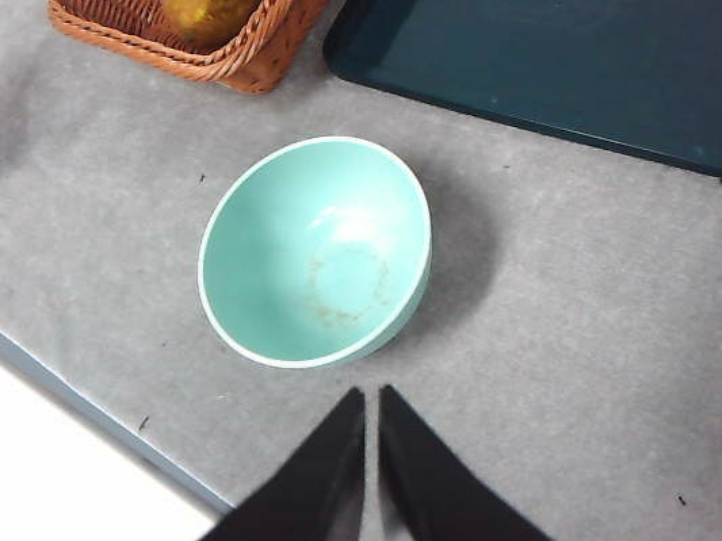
pixel column 386, row 474 z distance from camera: 10.3 cm.
pixel column 239, row 61 distance from lens: 35.1 cm.
proximity winner pixel column 686, row 129 vs pixel column 477, row 498: Pixel column 477, row 498.
spatial distance pixel column 477, row 498 to pixel column 686, row 129: 28.7 cm.
distant one of pixel column 472, row 173, pixel column 329, row 464: Pixel column 472, row 173.
distance from camera to pixel column 550, row 360: 29.1 cm.
